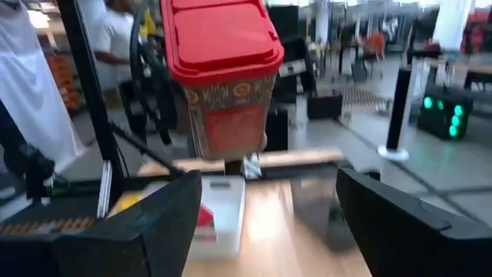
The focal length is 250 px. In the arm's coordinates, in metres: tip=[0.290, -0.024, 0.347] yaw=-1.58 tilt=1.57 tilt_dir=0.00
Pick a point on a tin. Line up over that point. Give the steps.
Tin: at (223, 73)
Going straight down, the gripper lands at: (268, 180)
Gap right in the picture ≈ -0.016 m
Gap up in the picture ≈ -0.002 m
Picture right, in the arm's axes = (cos(yaw), sin(yaw)) = (cos(-1.58), sin(-1.58)) = (-0.009, -1.000)
Picture up, in the arm's axes = (-sin(yaw), cos(yaw)) = (1.000, -0.009)
Move = gap right · picture right + gap up · picture up = -0.016 · (-0.009, -1.000) + (-0.002) · (1.000, -0.009) = (-0.002, 0.016) m
Target = tip + move = (0.290, -0.024) + (-0.002, 0.016) = (0.288, -0.008) m
Distance to move = √((-0.002)² + 0.016²) = 0.016 m
Lined up already (within 0.02 m)? 0.016 < 0.02, so yes
